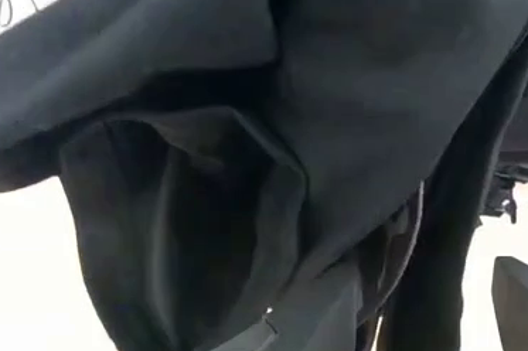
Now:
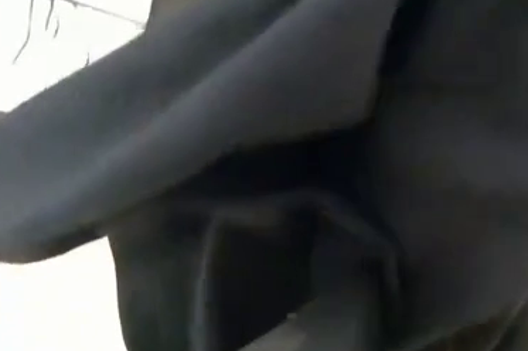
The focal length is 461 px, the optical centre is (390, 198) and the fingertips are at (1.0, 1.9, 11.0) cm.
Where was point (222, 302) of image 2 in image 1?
[177, 233]
